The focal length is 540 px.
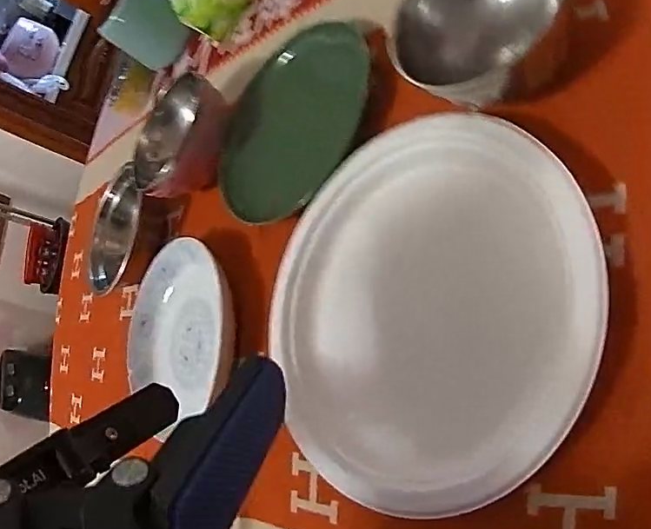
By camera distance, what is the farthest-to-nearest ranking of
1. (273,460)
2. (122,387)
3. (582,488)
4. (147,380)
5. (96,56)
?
(96,56) > (122,387) > (147,380) > (273,460) > (582,488)

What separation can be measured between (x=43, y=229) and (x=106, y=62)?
1.972 feet

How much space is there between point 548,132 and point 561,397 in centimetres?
14.3

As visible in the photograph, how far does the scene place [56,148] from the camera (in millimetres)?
1531

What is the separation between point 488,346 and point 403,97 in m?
0.18

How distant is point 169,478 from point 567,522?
0.664 feet

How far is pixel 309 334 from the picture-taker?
0.35 meters

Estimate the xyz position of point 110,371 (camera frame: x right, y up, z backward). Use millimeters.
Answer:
(-272, -132, -616)

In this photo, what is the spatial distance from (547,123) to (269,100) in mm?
271

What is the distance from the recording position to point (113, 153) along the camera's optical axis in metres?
0.80

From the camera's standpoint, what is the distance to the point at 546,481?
0.23 meters

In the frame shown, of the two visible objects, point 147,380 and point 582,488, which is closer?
point 582,488

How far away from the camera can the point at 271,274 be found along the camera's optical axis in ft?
1.34

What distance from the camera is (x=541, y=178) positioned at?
242 mm

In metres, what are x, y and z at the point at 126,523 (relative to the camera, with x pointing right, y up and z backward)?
(-0.037, -0.043, -0.079)

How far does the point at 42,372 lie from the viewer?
1645 mm

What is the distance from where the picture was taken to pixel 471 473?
0.24 metres

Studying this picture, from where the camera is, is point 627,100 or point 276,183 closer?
point 627,100

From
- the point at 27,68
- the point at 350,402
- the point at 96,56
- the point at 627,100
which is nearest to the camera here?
the point at 627,100

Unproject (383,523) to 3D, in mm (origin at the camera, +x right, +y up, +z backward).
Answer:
(26, -154, -289)

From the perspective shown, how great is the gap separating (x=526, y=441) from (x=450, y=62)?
21.0cm

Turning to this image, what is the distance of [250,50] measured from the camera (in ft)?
1.77
